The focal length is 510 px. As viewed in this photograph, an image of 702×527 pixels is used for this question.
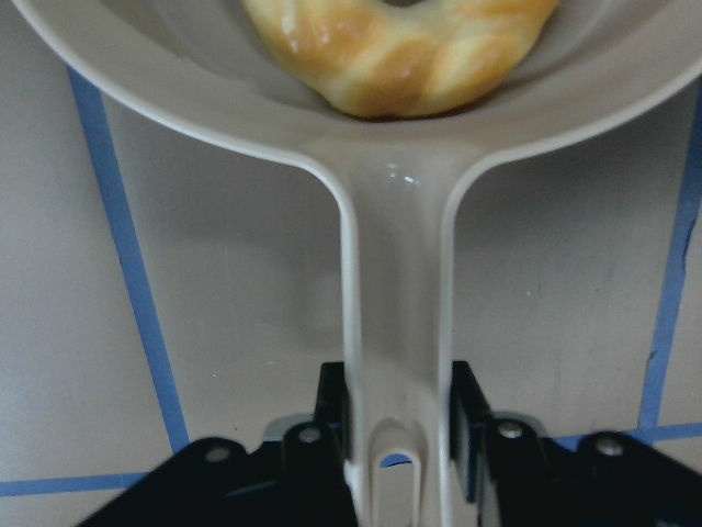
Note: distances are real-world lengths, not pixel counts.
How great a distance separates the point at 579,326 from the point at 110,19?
0.728ft

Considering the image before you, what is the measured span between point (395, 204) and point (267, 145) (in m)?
0.040

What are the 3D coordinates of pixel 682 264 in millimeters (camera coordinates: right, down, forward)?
(144, 1, 229)

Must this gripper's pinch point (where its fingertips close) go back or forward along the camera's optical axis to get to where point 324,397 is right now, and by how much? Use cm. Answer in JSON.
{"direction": "back", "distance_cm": 2.9}

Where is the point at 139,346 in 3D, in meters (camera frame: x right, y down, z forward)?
(-0.100, 0.038, 0.234)

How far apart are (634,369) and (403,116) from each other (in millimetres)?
175

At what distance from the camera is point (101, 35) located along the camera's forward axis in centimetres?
14.3

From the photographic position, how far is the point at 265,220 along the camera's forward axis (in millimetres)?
213

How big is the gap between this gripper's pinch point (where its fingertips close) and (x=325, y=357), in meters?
0.086

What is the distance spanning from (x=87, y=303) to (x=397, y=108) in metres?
0.159

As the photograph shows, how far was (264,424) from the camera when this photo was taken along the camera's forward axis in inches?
9.97

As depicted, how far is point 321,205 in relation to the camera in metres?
0.212

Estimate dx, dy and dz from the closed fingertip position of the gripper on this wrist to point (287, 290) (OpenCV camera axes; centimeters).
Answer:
(-4.3, -2.6, 6.7)

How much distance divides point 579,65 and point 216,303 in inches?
6.68

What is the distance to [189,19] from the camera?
17.3 cm

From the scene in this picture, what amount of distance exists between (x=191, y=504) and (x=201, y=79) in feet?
0.427

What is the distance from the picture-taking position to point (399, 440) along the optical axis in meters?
0.155

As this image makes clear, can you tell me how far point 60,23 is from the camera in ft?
0.429

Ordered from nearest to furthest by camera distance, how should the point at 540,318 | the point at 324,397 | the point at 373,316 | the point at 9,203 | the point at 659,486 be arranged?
the point at 659,486 < the point at 324,397 < the point at 373,316 < the point at 9,203 < the point at 540,318

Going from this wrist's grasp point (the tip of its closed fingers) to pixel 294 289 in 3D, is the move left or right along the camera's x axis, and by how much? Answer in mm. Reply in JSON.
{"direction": "left", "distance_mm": 40}

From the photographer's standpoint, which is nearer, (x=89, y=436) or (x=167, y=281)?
(x=167, y=281)

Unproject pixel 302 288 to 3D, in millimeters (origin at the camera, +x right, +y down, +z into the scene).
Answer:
(-25, 12, 226)

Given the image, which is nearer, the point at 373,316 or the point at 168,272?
the point at 373,316

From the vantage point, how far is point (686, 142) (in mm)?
208

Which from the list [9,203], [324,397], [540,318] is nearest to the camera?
[324,397]

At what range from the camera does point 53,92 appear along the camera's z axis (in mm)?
190

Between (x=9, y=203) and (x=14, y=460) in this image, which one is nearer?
(x=9, y=203)
